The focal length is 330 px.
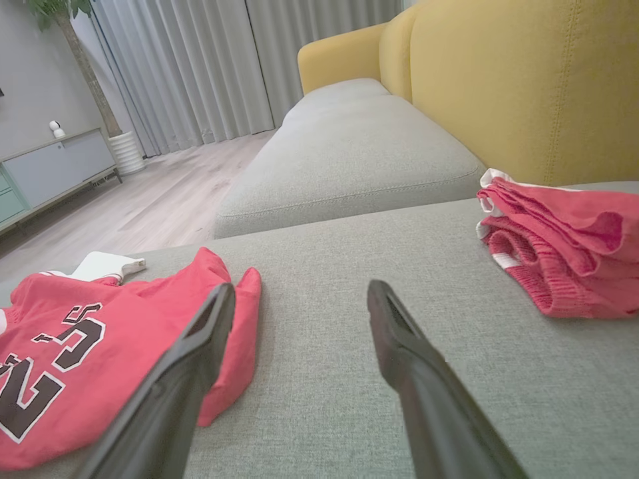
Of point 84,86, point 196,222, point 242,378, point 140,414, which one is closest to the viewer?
point 140,414

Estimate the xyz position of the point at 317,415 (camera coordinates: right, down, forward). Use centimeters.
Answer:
(-0.1, 10.3, 18.5)

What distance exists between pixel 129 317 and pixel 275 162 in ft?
2.036

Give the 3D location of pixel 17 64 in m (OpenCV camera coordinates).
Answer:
(-2.353, -1.377, 2.414)

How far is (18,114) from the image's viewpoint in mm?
2382

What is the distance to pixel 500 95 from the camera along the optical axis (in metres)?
0.612

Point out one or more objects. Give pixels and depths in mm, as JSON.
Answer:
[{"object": "garment", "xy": [136, 320], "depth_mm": 244}]

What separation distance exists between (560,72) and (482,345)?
0.450 metres

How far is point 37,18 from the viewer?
2613 millimetres

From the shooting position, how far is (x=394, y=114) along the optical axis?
3.438 ft

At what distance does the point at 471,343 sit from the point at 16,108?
3.416 meters

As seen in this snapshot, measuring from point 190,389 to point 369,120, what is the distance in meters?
1.025

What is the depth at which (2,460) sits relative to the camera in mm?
174

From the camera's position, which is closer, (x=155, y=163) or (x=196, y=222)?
(x=196, y=222)

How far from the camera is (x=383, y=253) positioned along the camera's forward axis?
1.060 feet

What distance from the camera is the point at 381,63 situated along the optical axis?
2377 millimetres

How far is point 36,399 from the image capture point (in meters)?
0.204

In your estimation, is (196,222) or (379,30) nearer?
(196,222)
